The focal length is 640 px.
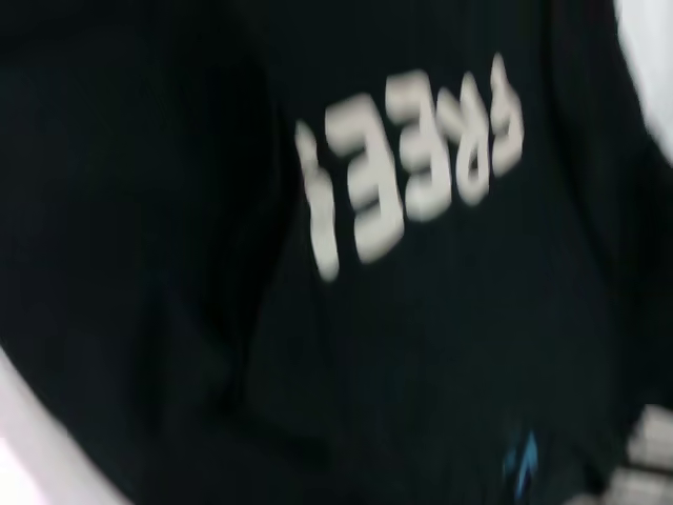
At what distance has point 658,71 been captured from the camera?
498 mm

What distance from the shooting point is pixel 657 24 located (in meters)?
0.50

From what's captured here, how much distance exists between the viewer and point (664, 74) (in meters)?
0.51

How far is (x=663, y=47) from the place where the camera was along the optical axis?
50.5 cm

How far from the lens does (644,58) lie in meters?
0.48

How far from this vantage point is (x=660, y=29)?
1.651 ft
